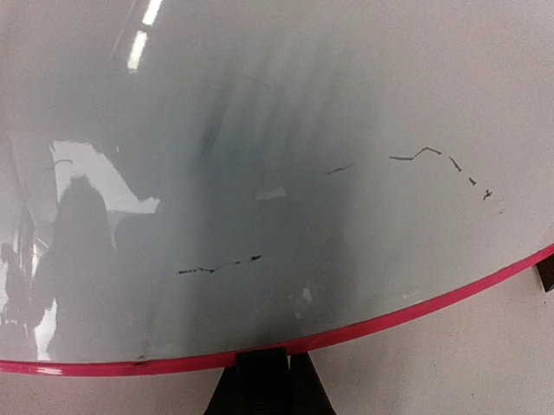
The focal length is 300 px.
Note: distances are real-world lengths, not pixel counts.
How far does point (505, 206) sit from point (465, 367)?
3.25 inches

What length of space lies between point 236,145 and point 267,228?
0.033m

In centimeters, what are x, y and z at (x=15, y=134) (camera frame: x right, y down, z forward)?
(-11.4, -3.3, 9.6)

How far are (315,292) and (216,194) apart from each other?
0.051m

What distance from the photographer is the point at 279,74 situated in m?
0.107

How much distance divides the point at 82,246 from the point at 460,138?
17.3 cm

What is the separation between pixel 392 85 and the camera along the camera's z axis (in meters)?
0.117

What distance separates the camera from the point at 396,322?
0.108 meters

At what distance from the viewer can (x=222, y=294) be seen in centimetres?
10.4

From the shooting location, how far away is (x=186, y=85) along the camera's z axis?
0.105m

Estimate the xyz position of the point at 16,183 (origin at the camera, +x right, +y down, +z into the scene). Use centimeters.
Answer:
(-10.9, -1.1, 9.5)

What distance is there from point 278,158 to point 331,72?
0.043m

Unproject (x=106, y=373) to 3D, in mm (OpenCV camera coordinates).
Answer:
(-65, 66, 94)

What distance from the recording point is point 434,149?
0.393 feet

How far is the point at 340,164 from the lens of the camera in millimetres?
113

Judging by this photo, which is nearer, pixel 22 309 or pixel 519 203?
pixel 22 309

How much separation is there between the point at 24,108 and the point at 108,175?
60 mm

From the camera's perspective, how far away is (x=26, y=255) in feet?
0.310

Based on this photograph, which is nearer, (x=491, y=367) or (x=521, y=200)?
(x=491, y=367)

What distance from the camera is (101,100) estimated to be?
0.330 feet
